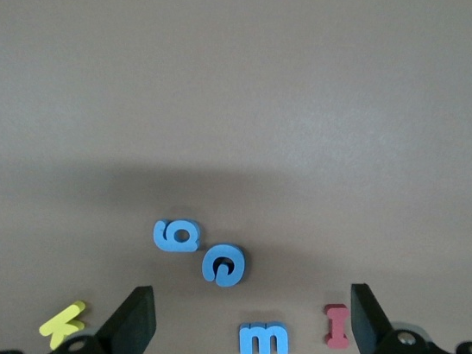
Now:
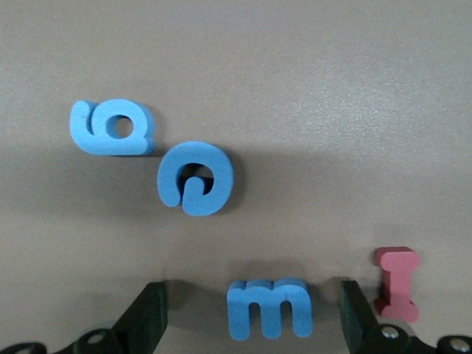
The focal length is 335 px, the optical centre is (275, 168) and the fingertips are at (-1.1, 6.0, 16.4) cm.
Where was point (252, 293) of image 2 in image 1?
[254, 331]
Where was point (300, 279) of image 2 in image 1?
[281, 322]
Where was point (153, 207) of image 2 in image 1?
[199, 282]
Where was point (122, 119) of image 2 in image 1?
[183, 231]
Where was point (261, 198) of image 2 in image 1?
[260, 275]
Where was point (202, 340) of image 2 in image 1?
out of view
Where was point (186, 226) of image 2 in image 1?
[217, 293]
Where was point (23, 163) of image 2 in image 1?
[125, 256]
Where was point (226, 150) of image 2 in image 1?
[241, 249]
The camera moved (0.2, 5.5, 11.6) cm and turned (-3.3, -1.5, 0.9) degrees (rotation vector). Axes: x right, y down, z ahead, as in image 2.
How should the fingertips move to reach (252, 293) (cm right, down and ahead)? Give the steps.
Same point in image 1: (254, 331)
Lens distortion: small
With the camera's turn undone = (254, 331) rotated by (3.3, 1.5, -0.9) degrees = (266, 308)
Disparity in y = 308 − 293 = 15 px
Pixels from centre = 308 − 168 = 140 px
Depth = (focal length × move down − pixels from centre × move ahead) ÷ disparity = (335 × 5.5 − 140 × 11.6) ÷ 15 = (1842.5 − 1624) ÷ 15 = 218.5 ÷ 15 = 14.6 cm
Right of the camera = (x − centre x) × depth ÷ focal length = (252 − 275) × 14.6 ÷ 335 = -1.0 cm
Down from the camera = (y − centre y) × depth ÷ focal length = (293 − 168) × 14.6 ÷ 335 = 5.4 cm
From the fingertips = (right, down, depth) − fingertips = (-1.0, 5.4, 14.6) − (-1.1, 6.0, 16.4) = (0.1, -0.6, -1.8) cm
Would closing now pinch that exact spot? yes
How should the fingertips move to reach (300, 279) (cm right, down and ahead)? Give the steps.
Same point in image 1: (281, 322)
Lens distortion: small
With the camera's turn undone = (281, 322) rotated by (3.3, 1.5, -0.9) degrees = (292, 299)
Disparity in y = 299 − 279 = 20 px
Pixels from centre = 299 − 168 = 131 px
Depth = (focal length × move down − pixels from centre × move ahead) ÷ disparity = (335 × 5.5 − 131 × 11.6) ÷ 20 = (1842.5 − 1519.6) ÷ 20 = 322.9 ÷ 20 = 16.1 cm
Right of the camera = (x − centre x) × depth ÷ focal length = (300 − 275) × 16.1 ÷ 335 = 1.2 cm
Down from the camera = (y − centre y) × depth ÷ focal length = (279 − 168) × 16.1 ÷ 335 = 5.3 cm
From the fingertips = (right, down, depth) − fingertips = (1.2, 5.3, 16.1) − (-1.1, 6.0, 16.4) = (2.3, -0.7, -0.3) cm
Would closing now pinch that exact spot? maybe
